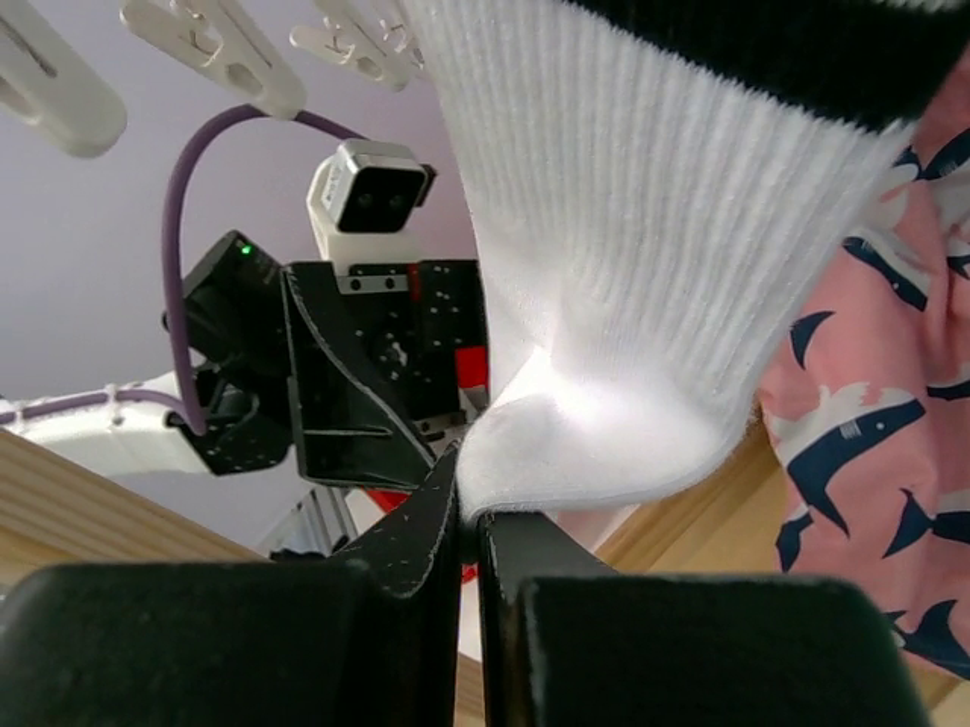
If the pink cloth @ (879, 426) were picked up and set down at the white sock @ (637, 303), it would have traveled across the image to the left.
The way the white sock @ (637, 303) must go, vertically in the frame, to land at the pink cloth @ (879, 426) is down.
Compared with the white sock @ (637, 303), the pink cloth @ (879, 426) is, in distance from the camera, farther.
